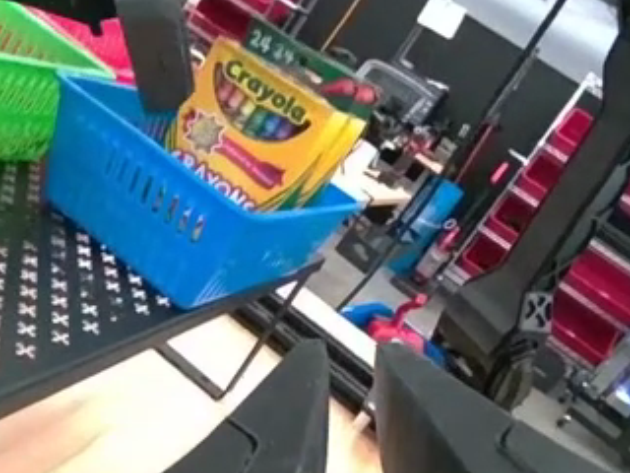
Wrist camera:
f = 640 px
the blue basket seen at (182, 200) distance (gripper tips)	16cm
